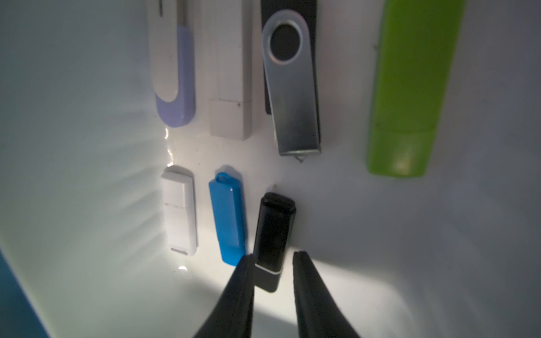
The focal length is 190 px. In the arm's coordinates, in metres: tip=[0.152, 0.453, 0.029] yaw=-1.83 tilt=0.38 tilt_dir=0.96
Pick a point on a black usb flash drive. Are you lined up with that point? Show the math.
Black usb flash drive: at (274, 231)
Spot straight below the gripper: (273, 264)
Offset right in the picture ≈ 0.000 m
Offset up in the picture ≈ 0.020 m
Picture right, in the arm's axes = (cos(yaw), sin(yaw)) = (cos(-1.83), sin(-1.83)) = (-0.256, -0.967)
Picture up, in the arm's axes = (-sin(yaw), cos(yaw)) = (0.967, -0.256)
Move = offset right · picture right + offset up · picture up = 0.000 · (-0.256, -0.967) + 0.020 · (0.967, -0.256) = (0.019, -0.005) m
Target = tip + move = (0.152, 0.453) + (0.019, -0.005) = (0.171, 0.448) m
Length of the move = √(0.019² + (-0.005)²) = 0.01965 m
Lined up (within 0.02 m)? 0.01965 < 0.02, so yes
